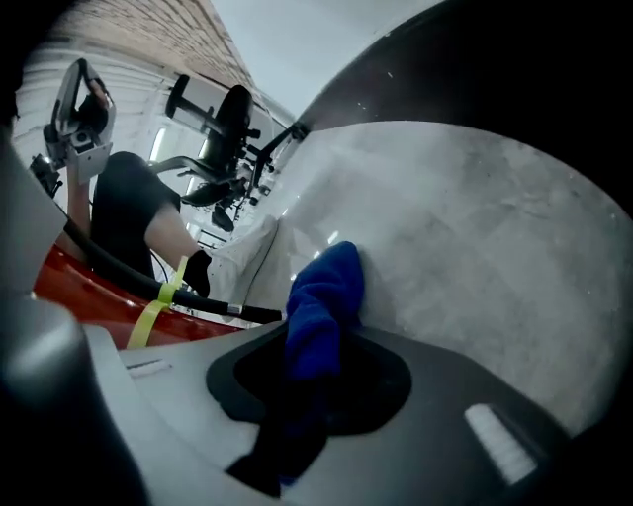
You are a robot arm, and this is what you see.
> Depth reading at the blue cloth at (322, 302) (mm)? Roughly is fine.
100 millimetres.
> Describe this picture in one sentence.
A tilted wide-angle view shows a blue cloth in front of a grey device, with a seated person and a black chair in the background.
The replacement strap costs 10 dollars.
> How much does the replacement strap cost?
10 dollars
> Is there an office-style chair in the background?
Yes, a black chair is visible in the upper left part of the picture.
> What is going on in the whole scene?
A wide-angle camera looks past a grey device toward a pale, shiny floor, with a piece of blue cloth near the middle. On the left, a person in dark shorts and a white shoe is near a black chair, holding a handheld device. A black cable with a yellow-green strip around it runs along a red surface.
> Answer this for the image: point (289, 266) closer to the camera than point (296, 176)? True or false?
True.
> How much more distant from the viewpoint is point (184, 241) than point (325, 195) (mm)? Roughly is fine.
62 millimetres.
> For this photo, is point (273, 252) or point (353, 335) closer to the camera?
Point (353, 335).
